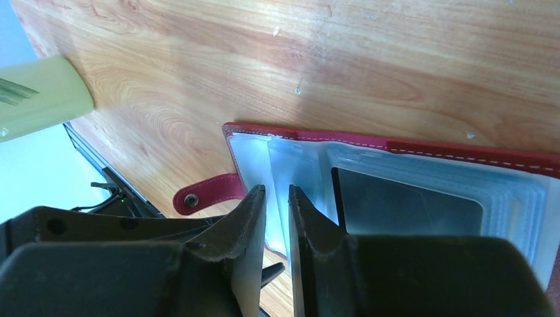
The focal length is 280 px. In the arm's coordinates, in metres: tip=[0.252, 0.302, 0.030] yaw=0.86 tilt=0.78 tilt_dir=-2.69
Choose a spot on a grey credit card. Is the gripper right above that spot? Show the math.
Grey credit card: at (384, 207)
Going straight down, the gripper lands at: (282, 179)
Error right in the picture ~ 0.056 m
Error up in the picture ~ 0.014 m (as if seen from straight overhead; perspective puts the point's pixel below the landing spot)
Picture right, in the arm's axes = (cos(yaw), sin(yaw)) = (cos(0.86), sin(0.86)) = (0.652, 0.758)
Picture up, in the arm's axes = (-sin(yaw), cos(yaw)) = (-0.758, 0.652)
Move = error right * picture right + error up * picture up = 0.056 * (0.652, 0.758) + 0.014 * (-0.758, 0.652) = (0.026, 0.052) m
Target = tip + move = (0.252, 0.302) + (0.026, 0.052) = (0.278, 0.354) m
Length of the move = sqrt(0.026**2 + 0.052**2) = 0.058 m
Lined up (within 0.02 m)? 0.058 >= 0.02, so no
